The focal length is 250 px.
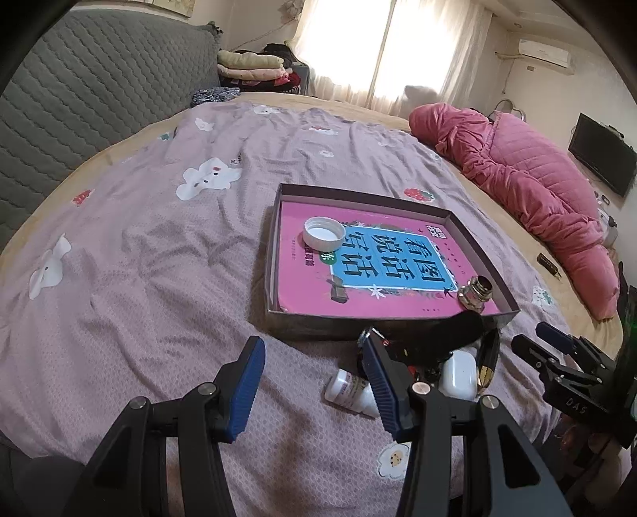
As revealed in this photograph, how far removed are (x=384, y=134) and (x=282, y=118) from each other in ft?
1.234

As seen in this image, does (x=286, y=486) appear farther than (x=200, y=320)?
No

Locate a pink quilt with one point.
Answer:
[530,191]

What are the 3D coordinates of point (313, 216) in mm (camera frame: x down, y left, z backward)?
(-86, 3, -335)

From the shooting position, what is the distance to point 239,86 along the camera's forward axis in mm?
1322

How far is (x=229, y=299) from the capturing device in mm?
220

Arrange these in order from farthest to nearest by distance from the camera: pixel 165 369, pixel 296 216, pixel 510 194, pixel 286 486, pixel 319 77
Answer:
pixel 319 77, pixel 510 194, pixel 296 216, pixel 165 369, pixel 286 486

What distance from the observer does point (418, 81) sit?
78.18 inches

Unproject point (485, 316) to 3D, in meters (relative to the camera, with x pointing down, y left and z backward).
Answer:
(0.042, -0.184, -0.216)

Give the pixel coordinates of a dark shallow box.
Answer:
[275,263]

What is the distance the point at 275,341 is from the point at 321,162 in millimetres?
426

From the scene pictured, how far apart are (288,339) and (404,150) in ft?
2.422

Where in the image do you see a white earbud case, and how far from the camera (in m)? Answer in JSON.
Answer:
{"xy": [458, 376], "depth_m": 0.193}

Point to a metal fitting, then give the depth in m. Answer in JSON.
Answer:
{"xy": [476, 292], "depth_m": 0.245}

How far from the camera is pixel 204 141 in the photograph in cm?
47.3

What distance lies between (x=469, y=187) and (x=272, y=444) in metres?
0.881

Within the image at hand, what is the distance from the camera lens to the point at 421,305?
0.827ft

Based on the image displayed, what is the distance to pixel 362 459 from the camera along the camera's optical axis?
0.143 metres

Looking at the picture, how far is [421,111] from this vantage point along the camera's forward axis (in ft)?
2.992

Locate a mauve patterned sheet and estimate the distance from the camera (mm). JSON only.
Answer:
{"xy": [159, 259], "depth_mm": 237}

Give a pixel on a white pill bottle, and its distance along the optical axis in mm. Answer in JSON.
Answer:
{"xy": [348, 392], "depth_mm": 165}

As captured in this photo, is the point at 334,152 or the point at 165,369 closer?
the point at 165,369

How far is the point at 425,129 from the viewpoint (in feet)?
2.956
